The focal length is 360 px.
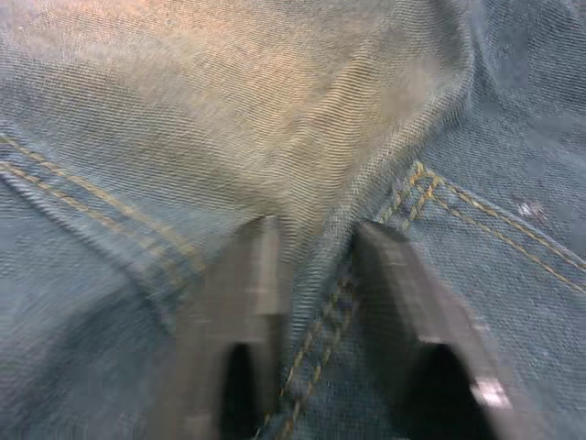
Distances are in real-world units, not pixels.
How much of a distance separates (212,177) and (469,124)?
0.086 m

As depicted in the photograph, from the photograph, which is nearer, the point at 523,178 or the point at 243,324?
the point at 243,324

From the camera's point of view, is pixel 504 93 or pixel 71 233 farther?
pixel 504 93

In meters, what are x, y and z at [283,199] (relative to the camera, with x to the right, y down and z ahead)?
(-0.003, -0.005, 0.100)

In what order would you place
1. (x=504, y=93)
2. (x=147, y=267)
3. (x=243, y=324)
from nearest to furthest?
(x=243, y=324), (x=147, y=267), (x=504, y=93)

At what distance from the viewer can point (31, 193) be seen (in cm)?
8.9

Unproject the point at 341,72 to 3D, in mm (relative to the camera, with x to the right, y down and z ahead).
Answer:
(16, -48, 119)

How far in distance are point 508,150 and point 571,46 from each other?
45mm

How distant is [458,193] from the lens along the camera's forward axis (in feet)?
0.350

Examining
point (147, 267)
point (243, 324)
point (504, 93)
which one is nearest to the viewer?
point (243, 324)

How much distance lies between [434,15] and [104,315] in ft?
0.450

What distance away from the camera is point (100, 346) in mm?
77

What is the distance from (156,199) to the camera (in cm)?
9.7

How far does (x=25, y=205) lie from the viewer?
0.089 m

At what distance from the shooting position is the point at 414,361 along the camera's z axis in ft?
0.205

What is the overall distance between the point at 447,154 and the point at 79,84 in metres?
0.110

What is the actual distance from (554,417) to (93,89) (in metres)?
0.140

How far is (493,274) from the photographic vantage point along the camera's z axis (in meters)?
0.098

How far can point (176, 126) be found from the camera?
0.102 meters

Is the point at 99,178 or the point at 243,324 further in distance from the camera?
the point at 99,178

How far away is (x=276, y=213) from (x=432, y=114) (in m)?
0.060

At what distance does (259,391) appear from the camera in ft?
0.208

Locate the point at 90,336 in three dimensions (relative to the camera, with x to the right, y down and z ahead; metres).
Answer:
(-0.044, 0.025, 0.077)
